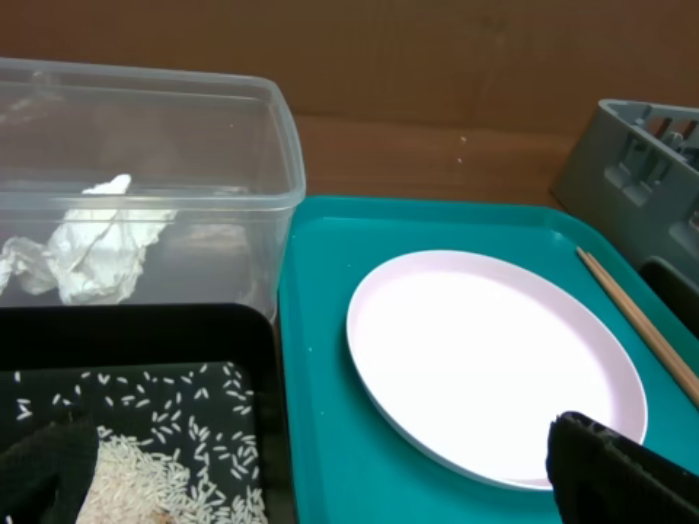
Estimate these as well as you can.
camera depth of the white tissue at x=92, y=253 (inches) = 9.7
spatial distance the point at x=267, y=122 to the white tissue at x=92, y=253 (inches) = 6.7
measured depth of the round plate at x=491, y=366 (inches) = 12.5
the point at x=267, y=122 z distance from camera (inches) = 14.2
